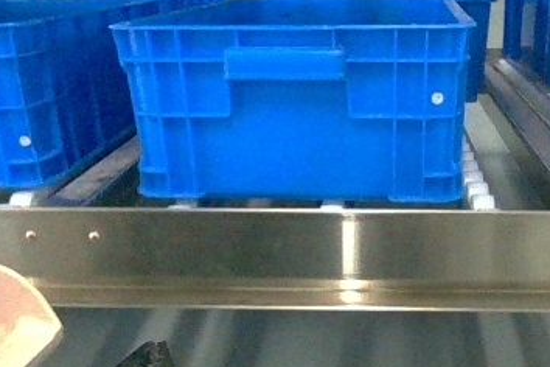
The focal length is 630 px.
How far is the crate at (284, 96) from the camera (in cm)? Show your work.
Physical size: about 29.9 cm
Edges: (133, 95), (464, 99)
Size in pixels = sqrt((464 - 133)^2 + (99 - 95)^2) = 331 px
Depth = focal length * physical size / size in pixels = 630 * 29.9 / 331 = 56.9 cm
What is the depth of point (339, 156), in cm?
57.7
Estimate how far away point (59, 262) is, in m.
0.560
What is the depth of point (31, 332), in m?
0.292
